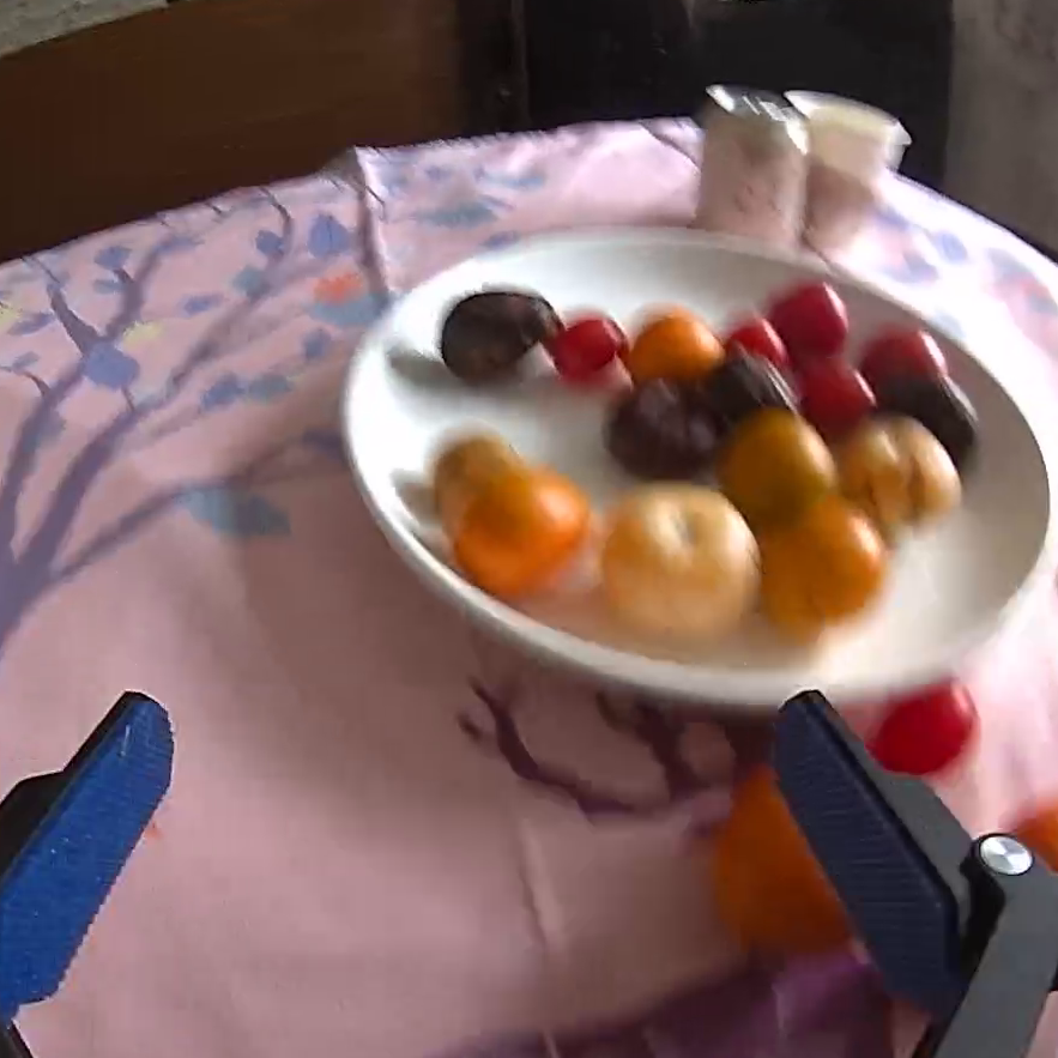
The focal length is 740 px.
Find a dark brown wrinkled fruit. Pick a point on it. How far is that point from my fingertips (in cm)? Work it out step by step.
Where the fingertips would meet: at (469, 690), depth: about 13.1 cm
Dark brown wrinkled fruit: at (490, 331), depth: about 26.8 cm
Forward = object depth - fingertip depth = 26.8 - 13.1 = 13.7 cm
Right of the fingertips: about 0.7 cm
Down from the fingertips: about -9.6 cm
Distance = sqrt(forward^2 + right^2 + down^2) = sqrt(13.7^2 + 0.7^2 + (-9.6)^2) = 16.7 cm
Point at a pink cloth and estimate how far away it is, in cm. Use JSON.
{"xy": [410, 985], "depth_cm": 14.0}
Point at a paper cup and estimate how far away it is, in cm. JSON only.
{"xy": [856, 146], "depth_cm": 34.2}
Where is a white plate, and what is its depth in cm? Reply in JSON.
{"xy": [956, 579], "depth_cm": 20.0}
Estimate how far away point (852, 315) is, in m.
0.300
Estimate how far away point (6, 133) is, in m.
0.797
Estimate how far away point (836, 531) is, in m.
0.177
